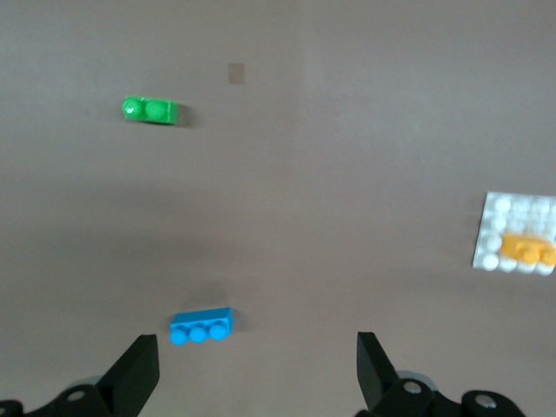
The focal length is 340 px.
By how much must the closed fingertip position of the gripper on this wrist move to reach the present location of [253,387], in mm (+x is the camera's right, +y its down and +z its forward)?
(-40, 260, 449)

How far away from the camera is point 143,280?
56.7cm

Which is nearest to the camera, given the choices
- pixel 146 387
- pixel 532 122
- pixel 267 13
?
pixel 146 387

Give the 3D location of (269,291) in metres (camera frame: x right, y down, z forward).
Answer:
(-0.019, 0.135, 0.576)

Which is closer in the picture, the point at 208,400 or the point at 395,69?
the point at 395,69

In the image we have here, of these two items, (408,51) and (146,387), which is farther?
(408,51)

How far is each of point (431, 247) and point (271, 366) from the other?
35.0 cm

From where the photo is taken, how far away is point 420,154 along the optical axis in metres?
0.533

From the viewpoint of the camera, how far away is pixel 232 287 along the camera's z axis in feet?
1.881

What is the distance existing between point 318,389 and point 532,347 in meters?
0.395

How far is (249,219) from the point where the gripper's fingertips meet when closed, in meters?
0.391

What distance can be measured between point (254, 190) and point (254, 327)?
0.242 metres

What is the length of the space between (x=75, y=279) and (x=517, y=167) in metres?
0.754

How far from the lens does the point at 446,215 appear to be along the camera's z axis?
55.4cm

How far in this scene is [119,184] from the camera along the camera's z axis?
53.4 cm

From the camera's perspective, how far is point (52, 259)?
1.827 ft

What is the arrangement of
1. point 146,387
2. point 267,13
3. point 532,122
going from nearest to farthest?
1. point 146,387
2. point 267,13
3. point 532,122

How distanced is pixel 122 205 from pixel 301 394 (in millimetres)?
463

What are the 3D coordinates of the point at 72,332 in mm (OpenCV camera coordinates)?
(-364, 210, 584)

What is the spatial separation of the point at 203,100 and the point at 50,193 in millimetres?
288

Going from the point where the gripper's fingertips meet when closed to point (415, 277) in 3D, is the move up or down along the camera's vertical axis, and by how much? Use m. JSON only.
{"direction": "down", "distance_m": 0.050}

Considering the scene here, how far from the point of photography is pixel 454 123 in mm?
523

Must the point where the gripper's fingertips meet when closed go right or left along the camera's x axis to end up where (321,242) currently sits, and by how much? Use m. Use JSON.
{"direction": "right", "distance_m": 0.077}

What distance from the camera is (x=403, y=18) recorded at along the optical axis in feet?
1.612

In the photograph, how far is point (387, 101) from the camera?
0.515 m

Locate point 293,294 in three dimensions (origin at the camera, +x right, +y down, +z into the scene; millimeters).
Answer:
(21, 142, 578)

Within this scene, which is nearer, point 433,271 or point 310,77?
point 310,77
